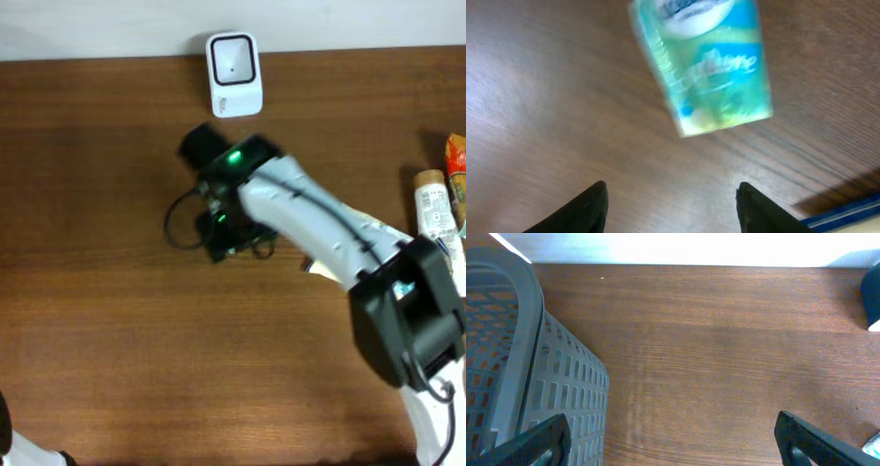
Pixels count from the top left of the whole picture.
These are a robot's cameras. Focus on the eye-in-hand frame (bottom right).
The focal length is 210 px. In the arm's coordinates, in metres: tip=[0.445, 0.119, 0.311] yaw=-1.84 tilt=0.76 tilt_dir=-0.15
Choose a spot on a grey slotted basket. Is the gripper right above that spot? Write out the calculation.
Grey slotted basket: pixel (531, 381)
Where the gripper would land: (692, 417)
Error right in the image ≈ -0.122 m
Error up in the image ≈ 0.029 m
Image right, in the arm's axes = (cos(yaw), sin(yaw)) = (cos(-1.84), sin(-1.84)) = (-0.266, -0.964)
Image up, in the arm's axes = (-sin(yaw), cos(yaw)) = (0.964, -0.266)
Move = error right × image right + error up × image up = -0.122 × (-0.266, -0.964) + 0.029 × (0.964, -0.266) = (0.060, 0.110) m
Goal = tip + move = (0.445, 0.119) + (0.060, 0.110) = (0.505, 0.229) m
Distance to move = √(0.060² + 0.110²) = 0.125 m
Lined up (within 0.02 m)? 0.125 ≥ 0.02, so no
